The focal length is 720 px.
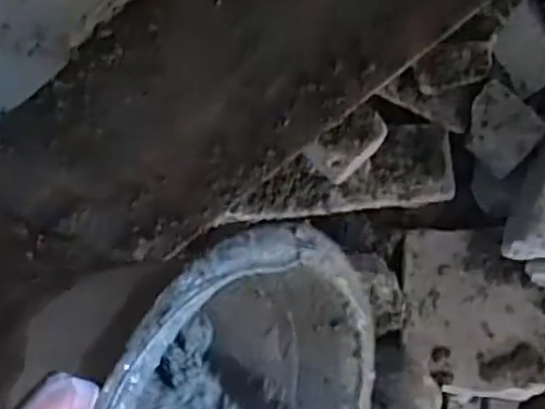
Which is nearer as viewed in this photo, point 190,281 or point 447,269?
point 190,281

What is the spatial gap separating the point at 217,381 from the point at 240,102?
320mm

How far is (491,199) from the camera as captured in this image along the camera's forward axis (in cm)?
85.6

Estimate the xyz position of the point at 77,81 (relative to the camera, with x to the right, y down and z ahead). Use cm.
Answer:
(-20.3, -12.7, 73.7)

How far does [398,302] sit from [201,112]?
296 millimetres

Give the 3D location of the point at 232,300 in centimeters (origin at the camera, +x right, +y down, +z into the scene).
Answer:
(-3.0, 7.2, 53.7)

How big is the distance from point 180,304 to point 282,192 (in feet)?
1.447

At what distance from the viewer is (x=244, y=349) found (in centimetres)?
54.2

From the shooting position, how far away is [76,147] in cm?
73.9

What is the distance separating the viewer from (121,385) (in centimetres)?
32.4

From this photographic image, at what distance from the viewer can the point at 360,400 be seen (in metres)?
0.519

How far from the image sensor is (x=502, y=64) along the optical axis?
824 millimetres

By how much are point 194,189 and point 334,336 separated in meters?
0.278

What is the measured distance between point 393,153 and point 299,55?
16.2 centimetres

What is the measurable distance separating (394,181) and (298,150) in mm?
132

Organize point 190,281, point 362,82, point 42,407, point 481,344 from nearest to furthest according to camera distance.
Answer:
point 42,407 < point 190,281 < point 362,82 < point 481,344

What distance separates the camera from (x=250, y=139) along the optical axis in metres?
0.729

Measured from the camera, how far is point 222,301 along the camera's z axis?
1.761 feet

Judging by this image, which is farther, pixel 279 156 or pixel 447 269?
pixel 447 269

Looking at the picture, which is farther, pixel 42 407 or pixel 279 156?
pixel 279 156

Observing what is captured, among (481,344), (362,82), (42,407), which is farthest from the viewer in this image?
(481,344)

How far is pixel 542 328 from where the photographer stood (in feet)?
2.635

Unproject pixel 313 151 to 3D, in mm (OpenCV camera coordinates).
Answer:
(42, -55, 741)
